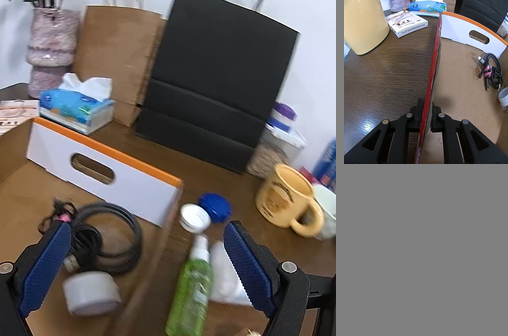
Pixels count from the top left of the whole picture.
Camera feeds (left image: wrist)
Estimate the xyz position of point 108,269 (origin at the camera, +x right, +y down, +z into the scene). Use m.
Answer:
(-0.057, 0.101, 0.197)

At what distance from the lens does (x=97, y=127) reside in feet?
1.407

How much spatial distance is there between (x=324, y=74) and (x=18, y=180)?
0.666 m

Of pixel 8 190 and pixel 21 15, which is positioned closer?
pixel 8 190

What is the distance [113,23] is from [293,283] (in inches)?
20.75

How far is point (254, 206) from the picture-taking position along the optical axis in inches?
14.94

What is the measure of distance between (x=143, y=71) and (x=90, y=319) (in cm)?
44.0

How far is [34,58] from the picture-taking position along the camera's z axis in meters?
0.402

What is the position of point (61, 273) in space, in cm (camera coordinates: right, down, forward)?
(-10.2, 10.6, 18.3)

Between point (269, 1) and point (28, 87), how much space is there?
63.6 cm

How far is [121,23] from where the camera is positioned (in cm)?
40.3

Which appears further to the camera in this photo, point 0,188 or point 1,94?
point 1,94

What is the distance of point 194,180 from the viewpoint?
39.5 centimetres

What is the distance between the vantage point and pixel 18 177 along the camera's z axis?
256mm

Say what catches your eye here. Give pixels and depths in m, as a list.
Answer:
- green spray bottle [191, 291]: 0.185 m

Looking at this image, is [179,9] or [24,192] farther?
[179,9]

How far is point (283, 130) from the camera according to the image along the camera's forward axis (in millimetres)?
402

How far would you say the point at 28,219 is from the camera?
214 mm
